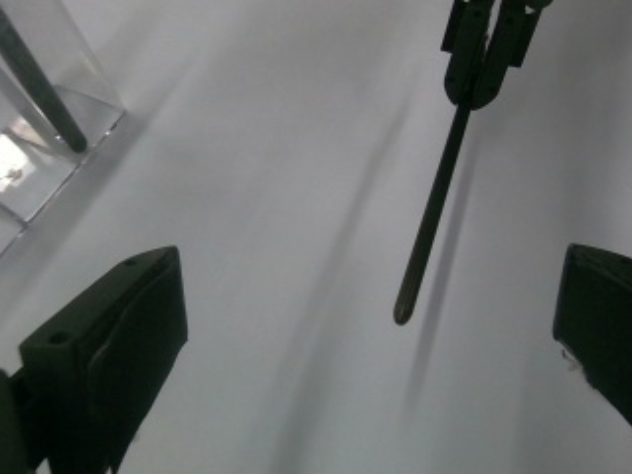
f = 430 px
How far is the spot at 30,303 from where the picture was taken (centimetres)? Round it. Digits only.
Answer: 20
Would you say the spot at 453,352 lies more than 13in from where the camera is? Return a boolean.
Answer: false
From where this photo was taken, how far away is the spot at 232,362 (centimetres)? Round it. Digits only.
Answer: 18
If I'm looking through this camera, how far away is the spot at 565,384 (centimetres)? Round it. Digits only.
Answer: 17
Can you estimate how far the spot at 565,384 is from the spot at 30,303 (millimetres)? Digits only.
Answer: 235
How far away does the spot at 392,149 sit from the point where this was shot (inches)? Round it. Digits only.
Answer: 9
